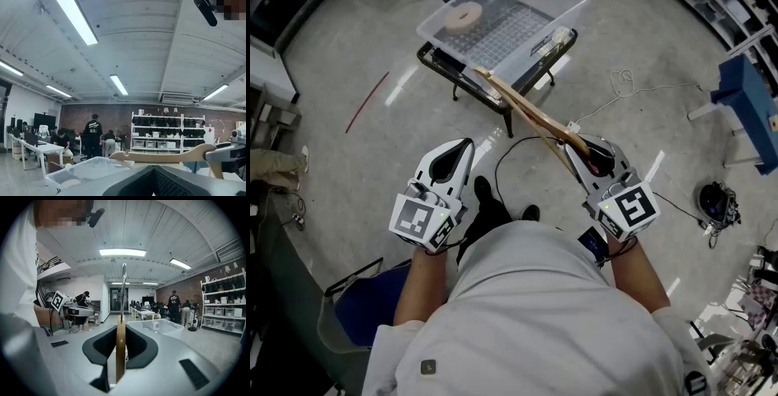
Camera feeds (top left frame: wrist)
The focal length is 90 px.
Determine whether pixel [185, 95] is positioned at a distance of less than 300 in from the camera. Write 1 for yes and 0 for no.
1

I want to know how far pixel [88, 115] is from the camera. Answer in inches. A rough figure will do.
191 in.

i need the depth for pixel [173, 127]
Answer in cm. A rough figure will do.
294 cm.

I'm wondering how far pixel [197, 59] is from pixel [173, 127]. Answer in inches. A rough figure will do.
96 in.

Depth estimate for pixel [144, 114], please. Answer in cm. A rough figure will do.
395 cm.

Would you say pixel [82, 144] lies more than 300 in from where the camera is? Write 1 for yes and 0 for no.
0

